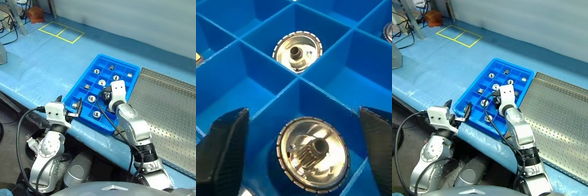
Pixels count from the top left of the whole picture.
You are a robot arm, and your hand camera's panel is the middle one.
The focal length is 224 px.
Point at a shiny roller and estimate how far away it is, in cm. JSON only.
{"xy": [313, 154], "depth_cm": 10.1}
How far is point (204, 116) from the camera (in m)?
0.149
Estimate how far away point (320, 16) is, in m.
0.160
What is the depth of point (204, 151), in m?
0.070
